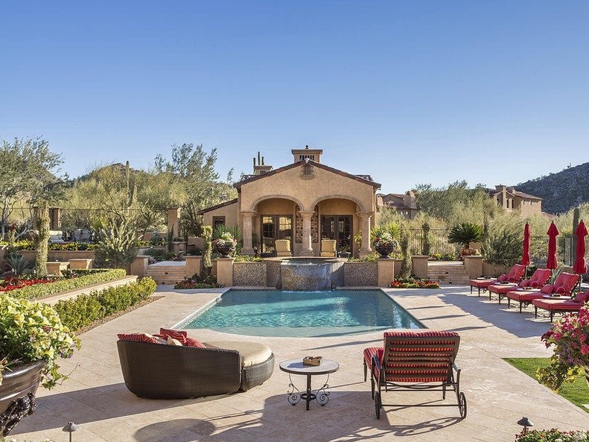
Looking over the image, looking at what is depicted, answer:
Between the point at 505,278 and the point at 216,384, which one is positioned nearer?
the point at 216,384

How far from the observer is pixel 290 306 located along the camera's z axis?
1572 cm

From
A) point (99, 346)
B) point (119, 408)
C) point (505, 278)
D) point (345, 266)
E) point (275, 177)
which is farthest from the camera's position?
point (275, 177)

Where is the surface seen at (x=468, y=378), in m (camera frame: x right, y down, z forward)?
(2.63, 2.37, 7.09)

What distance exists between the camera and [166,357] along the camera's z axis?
609 cm

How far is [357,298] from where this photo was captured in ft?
57.2

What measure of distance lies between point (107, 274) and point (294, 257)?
10.2m

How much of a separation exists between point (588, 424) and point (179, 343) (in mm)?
4970

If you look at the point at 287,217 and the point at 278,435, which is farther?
the point at 287,217

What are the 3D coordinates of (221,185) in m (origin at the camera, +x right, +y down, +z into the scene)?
(-7.41, -3.63, 48.69)

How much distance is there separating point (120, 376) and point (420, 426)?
4.60 m

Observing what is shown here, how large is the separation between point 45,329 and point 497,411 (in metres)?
5.20

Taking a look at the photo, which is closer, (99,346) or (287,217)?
(99,346)

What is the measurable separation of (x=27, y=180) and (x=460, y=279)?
31692 mm

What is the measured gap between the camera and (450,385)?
6.32 meters

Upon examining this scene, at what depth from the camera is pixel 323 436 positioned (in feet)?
16.7

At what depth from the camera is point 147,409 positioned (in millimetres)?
5982

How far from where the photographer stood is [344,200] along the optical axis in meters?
27.3

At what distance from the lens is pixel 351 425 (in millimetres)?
5378

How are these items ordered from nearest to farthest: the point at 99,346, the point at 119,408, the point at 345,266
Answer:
the point at 119,408 → the point at 99,346 → the point at 345,266

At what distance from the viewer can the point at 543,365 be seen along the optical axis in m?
7.67

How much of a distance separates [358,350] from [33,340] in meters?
7.15

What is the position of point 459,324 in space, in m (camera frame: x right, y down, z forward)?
(3.95, 2.49, 11.30)
